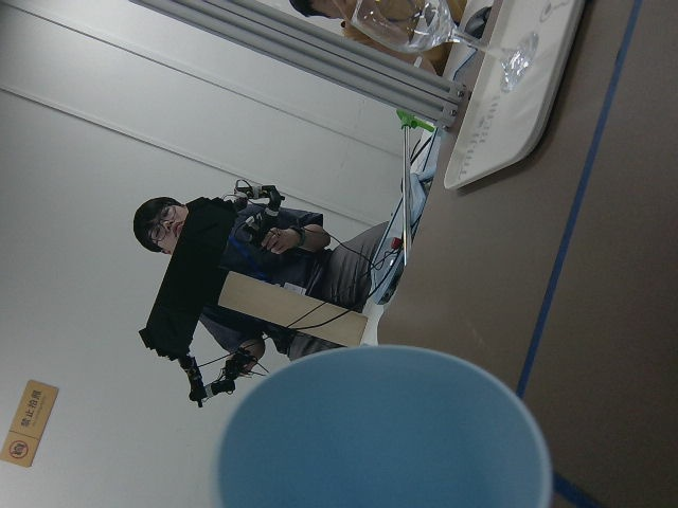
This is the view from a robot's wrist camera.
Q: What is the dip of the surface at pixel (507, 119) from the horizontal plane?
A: around 0 degrees
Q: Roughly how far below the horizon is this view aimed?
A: around 7 degrees
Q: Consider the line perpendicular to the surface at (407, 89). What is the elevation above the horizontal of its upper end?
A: around 0 degrees
